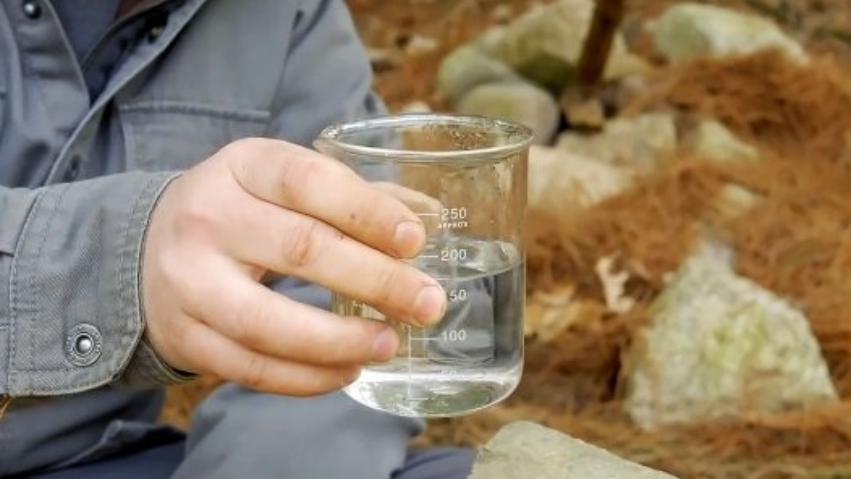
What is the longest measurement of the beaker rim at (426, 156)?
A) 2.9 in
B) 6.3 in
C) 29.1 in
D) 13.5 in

A)

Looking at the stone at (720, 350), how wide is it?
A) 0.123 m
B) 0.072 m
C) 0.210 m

A)

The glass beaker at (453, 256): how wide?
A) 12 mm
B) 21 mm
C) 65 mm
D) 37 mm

C)

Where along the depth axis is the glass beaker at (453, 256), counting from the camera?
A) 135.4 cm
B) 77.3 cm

B)

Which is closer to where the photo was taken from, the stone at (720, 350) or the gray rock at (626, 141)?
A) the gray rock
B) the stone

B)

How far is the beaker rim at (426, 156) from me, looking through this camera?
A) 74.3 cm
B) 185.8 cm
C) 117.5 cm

A)

